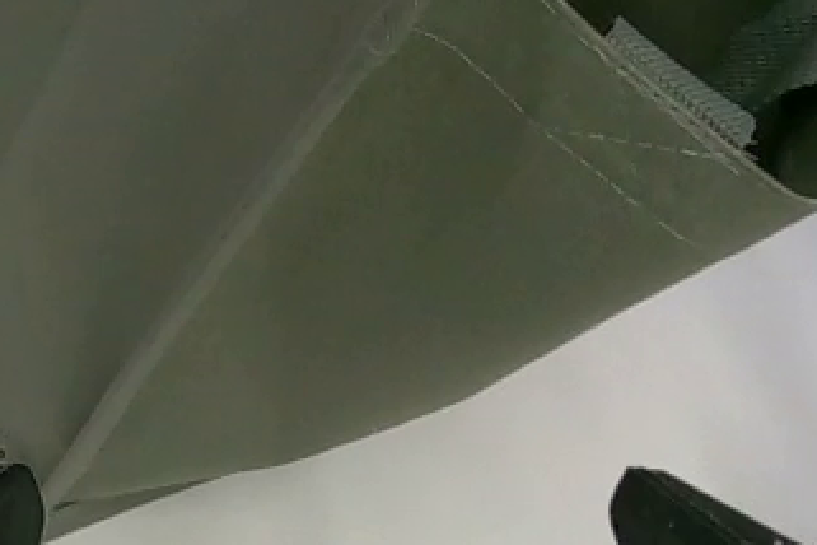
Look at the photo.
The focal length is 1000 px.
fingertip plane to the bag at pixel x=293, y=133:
11 cm
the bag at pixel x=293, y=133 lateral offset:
left: 1 cm
